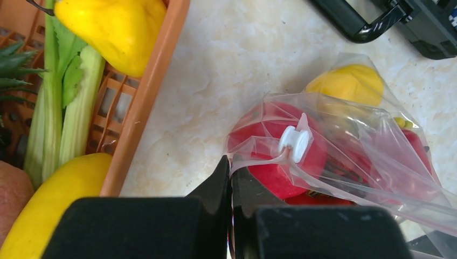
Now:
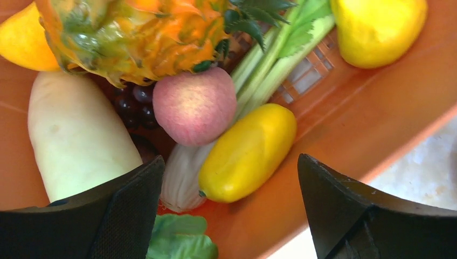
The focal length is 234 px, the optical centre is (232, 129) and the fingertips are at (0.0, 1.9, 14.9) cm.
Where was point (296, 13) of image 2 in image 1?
[53, 55]
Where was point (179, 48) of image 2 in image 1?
out of view
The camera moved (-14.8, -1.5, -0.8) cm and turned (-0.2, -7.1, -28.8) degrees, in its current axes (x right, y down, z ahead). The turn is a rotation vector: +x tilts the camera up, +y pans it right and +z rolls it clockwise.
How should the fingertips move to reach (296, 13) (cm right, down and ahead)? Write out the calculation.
In image 1: (53, 55)
Lens distortion: small
With the camera's turn undone = (53, 55) rotated by (0.2, 7.1, 28.8) degrees = (146, -6)
Disparity in x = 146 - 296 = -150 px
Pixels from centre = 146 - 232 = -86 px
Depth = (focal length * move right - pixels from centre * move ahead) / disparity = (234 * (-14.8) - (-86) * (-0.8)) / (-150) = (-3463.2 - 68.8) / (-150) = -3532 / (-150) = 23.5 cm
Right of the camera = (x - centre x) * depth / focal length = (296 - 232) * 23.5 / 234 = 6.4 cm
Down from the camera = (y - centre y) * depth / focal length = (13 - 129) * 23.5 / 234 = -11.6 cm
Offset = (right, down, depth) - fingertips = (6.4, -11.6, 23.5) - (0.0, 1.9, 14.9) = (6.4, -13.5, 8.6) cm
Between the fingers? no
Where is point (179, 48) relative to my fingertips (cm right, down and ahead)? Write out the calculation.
In image 1: out of view, so can't triangulate
Depth by eye ≈ 13.6 cm
Right of the camera = (x - centre x) * depth / focal length = (179 - 232) * 13.6 / 234 = -3.1 cm
Down from the camera = (y - centre y) * depth / focal length = (48 - 129) * 13.6 / 234 = -4.7 cm
Offset = (right, down, depth) - fingertips = (-3.1, -4.7, 13.6) - (0.0, 1.9, 14.9) = (-3.1, -6.6, -1.3) cm
Between the fingers? no
